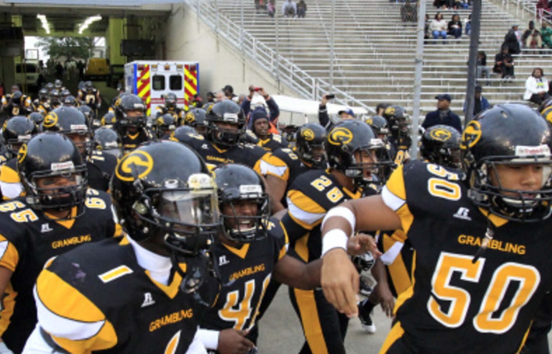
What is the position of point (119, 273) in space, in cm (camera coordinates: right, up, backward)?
(-54, -33, -198)

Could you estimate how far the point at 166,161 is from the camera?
2.14m

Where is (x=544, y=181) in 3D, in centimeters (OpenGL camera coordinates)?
(105, -2, -240)

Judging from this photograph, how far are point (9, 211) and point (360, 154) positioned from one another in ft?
7.49

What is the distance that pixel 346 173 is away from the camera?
406cm

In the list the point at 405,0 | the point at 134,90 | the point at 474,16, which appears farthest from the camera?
the point at 134,90

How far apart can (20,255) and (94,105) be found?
15.0m

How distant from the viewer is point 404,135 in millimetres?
8853

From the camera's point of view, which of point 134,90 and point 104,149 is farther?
point 134,90

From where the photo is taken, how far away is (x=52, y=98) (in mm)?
14569

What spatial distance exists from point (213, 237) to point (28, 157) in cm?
148

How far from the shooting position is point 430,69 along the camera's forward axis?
18.0m

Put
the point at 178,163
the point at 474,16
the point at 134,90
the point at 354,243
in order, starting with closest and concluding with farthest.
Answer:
the point at 178,163, the point at 354,243, the point at 474,16, the point at 134,90

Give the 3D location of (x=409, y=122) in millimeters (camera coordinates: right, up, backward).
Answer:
(2548, 1030, -11603)

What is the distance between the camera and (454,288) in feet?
8.29

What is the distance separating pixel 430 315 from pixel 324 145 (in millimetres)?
3100

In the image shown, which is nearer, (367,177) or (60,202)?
(60,202)

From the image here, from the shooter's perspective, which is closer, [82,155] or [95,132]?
[82,155]

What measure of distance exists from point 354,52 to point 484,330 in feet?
49.9

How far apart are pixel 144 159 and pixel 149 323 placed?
60 cm

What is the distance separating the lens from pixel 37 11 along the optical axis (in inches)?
1017

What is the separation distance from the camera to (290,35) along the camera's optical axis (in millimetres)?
17356

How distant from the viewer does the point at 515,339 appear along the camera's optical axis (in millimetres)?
2603
